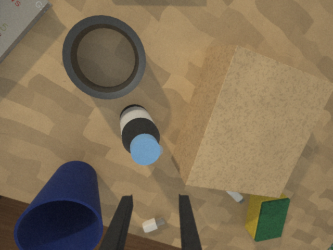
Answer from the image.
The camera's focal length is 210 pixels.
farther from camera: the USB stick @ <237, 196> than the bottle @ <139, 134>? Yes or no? Yes
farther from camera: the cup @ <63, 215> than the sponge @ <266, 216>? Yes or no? No
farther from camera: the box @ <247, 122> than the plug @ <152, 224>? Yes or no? No
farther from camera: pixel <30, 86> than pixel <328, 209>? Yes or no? No
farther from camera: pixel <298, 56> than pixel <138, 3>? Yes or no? Yes
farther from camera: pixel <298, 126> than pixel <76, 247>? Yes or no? Yes
